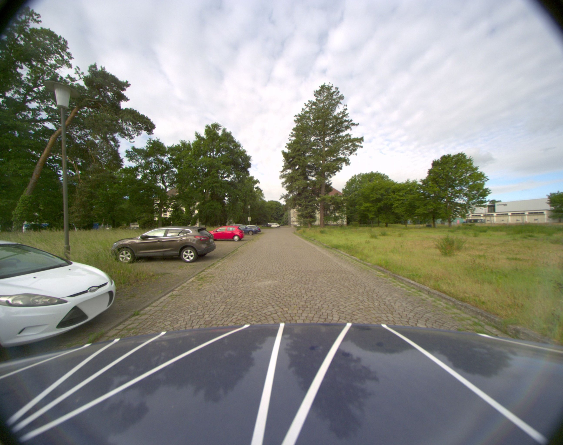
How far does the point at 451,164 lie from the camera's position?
28.6 m

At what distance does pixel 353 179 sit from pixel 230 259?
211ft

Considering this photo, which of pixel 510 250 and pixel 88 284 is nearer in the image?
pixel 88 284

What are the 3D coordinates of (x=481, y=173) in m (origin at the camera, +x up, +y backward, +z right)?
(7.14, -27.64, 27.84)

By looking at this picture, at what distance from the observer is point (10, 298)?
2.61 meters

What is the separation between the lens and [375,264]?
7.28 meters

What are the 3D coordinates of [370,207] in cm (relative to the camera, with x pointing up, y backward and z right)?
(388, -4452, 1975)

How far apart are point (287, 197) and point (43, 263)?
4367 cm

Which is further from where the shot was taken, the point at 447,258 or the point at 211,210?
the point at 211,210

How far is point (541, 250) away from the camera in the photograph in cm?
1047

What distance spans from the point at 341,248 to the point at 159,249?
925cm

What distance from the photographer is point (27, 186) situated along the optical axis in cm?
2227

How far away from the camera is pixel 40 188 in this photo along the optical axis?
81.0 feet

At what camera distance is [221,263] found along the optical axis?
9349mm

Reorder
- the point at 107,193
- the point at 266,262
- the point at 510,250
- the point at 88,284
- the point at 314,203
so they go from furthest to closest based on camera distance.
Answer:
the point at 107,193, the point at 314,203, the point at 510,250, the point at 266,262, the point at 88,284

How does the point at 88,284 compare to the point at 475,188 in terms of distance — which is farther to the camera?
the point at 475,188

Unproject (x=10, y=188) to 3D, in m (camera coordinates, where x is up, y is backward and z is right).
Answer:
(4.05, -22.09, -30.40)

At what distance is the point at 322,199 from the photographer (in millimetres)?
37767

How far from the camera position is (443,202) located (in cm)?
3379

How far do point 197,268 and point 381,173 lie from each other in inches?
2648

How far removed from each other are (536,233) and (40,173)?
1882 inches

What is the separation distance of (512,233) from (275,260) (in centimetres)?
2225

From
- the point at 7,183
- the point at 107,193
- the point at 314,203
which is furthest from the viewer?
the point at 107,193
